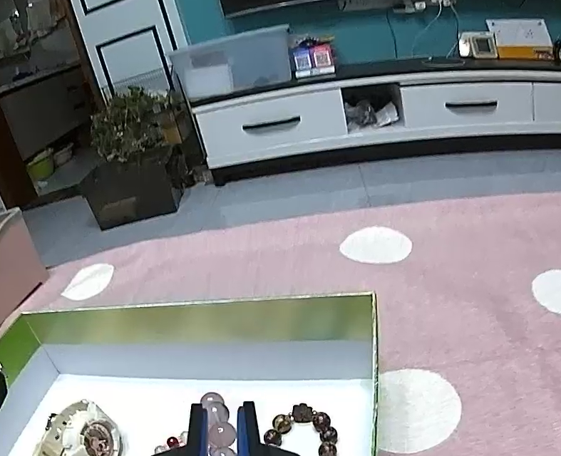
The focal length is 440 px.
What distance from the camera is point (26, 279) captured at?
0.48 meters

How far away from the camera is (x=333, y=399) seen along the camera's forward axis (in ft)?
0.88

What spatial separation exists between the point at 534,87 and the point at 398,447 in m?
1.83

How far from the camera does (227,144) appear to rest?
1794mm

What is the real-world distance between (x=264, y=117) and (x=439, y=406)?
1.58 meters

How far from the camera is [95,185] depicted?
167.3 cm

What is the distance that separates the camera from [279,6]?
5.762 feet

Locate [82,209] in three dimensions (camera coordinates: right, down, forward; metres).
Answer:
(-1.007, -0.119, 2.098)

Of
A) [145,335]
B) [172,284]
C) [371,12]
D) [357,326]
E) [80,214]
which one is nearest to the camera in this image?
[357,326]

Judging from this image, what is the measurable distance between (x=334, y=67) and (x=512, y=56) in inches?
33.44

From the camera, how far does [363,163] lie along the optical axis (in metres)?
1.84

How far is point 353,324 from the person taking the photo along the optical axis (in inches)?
10.12

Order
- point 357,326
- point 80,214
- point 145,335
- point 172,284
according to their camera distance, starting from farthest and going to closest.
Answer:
point 80,214, point 172,284, point 145,335, point 357,326

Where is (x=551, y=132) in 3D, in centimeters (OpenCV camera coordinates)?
(119.5, -46.9, 164.3)

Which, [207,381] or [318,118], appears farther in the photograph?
[318,118]

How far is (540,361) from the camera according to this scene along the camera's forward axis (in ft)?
0.86

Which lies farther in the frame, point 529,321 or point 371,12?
point 371,12

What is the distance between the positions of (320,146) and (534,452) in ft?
5.37

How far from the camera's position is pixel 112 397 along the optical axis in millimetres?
302

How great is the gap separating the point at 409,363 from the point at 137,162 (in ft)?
5.35

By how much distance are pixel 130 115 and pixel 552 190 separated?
173.3cm

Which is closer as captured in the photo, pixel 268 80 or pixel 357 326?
pixel 357 326

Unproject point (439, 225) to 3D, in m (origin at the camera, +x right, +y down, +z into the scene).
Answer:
(0.164, -0.007, 0.435)
